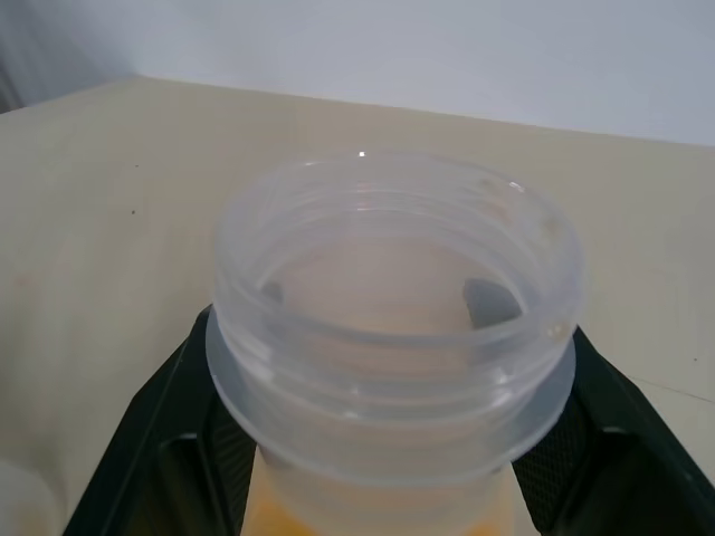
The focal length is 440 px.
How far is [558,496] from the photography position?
0.220ft

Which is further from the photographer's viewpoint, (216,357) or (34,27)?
(34,27)

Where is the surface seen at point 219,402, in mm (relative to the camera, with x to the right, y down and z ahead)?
(-19, 19, 62)

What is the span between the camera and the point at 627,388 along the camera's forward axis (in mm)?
66

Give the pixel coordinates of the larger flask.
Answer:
[397,336]

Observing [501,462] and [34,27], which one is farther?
[34,27]

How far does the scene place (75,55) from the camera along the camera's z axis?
33.43 inches

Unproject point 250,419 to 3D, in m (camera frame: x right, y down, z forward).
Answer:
(-0.014, 0.022, 0.063)

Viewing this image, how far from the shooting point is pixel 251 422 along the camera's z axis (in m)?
0.063

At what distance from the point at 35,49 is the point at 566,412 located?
114.0cm

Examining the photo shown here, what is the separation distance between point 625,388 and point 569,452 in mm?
13

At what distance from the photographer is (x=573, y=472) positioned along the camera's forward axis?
6.4 cm

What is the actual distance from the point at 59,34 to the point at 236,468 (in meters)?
1.065

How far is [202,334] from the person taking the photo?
7.1cm

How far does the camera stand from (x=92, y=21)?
80.8 centimetres

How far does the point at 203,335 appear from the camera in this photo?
71 mm

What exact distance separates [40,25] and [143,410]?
3.577 ft
